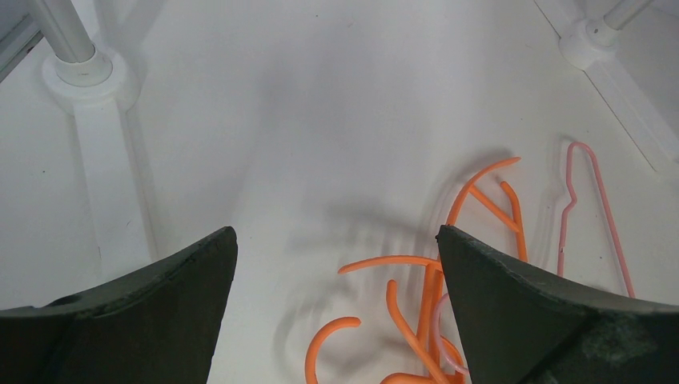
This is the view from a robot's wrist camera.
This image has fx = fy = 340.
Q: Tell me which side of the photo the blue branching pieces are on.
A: The branching pieces are orange rather than blue, and they are toward the right side.
Q: Tell me the distance between the camera and the orange hooks at [392, 302].
A: 9.7 inches
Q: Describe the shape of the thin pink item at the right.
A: A narrow strand with a sharp bend at the top
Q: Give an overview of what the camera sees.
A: Two dark gripper fingers reach in from the bottom corners over a plain white surface. Curved orange pieces and thin pink strands lie toward the lower right, partly hidden by the right finger. White posts with rounded bases stand on flat white bars near the upper corners.
Q: The gripper must shift which way to line up with the orange hooks at [392, 302], left or right?
A: right
